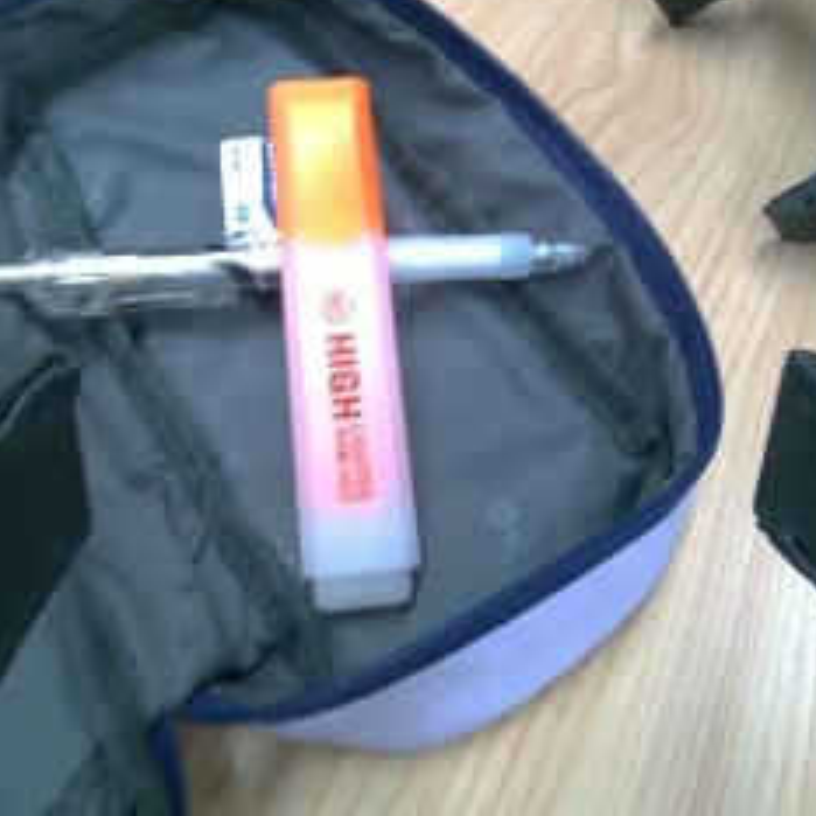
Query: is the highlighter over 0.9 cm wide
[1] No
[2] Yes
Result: 2
